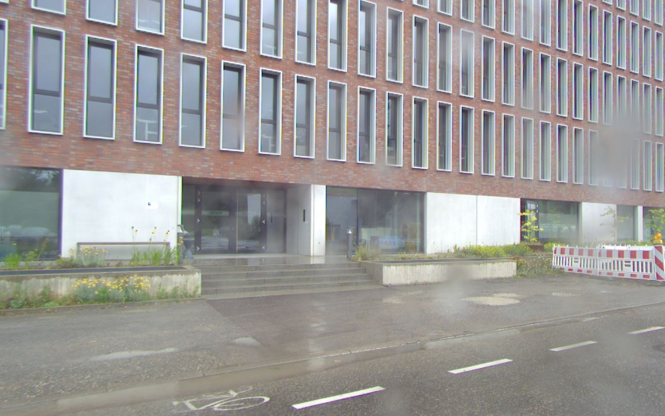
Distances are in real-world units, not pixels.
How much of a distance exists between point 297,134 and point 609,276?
479 inches

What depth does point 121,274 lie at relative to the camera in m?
9.77

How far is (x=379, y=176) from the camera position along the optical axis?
60.6 feet

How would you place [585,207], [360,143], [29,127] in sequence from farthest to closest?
[585,207] → [360,143] → [29,127]

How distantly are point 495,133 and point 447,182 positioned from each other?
3.86 metres

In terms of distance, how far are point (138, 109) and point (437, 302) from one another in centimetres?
1080

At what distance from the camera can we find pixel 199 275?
11209 millimetres

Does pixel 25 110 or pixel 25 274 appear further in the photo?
pixel 25 110

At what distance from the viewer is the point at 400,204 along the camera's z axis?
22.9 metres

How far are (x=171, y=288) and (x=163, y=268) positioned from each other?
52 centimetres

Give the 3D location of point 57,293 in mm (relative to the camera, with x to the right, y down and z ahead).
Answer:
(-5628, 1680, 9268)

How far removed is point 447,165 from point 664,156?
18.4 metres

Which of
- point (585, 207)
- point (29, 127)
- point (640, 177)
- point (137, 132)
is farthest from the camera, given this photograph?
point (640, 177)

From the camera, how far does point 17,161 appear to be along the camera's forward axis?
12.7 meters

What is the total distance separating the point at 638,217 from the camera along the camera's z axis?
27239 millimetres

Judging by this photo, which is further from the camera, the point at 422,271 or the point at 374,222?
the point at 374,222

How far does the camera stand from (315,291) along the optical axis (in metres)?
11.0

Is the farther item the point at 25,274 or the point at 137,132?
the point at 137,132

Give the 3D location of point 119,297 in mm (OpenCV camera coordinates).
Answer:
(-4389, 1785, 9331)

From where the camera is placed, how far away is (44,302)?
877cm

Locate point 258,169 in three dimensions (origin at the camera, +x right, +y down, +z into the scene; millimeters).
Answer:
(-2628, -1314, 16003)

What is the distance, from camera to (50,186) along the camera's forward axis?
1323cm

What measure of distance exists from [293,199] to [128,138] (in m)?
6.54
